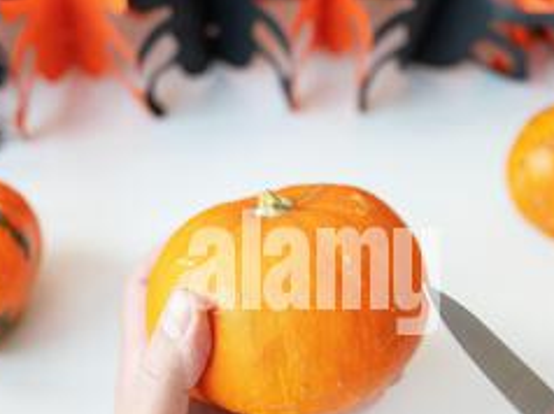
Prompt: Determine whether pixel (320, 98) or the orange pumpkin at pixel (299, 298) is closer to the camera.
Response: the orange pumpkin at pixel (299, 298)

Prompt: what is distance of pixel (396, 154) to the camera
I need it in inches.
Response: approx. 38.6 in

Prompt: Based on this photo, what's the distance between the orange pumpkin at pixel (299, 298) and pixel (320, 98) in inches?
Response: approx. 13.7 in

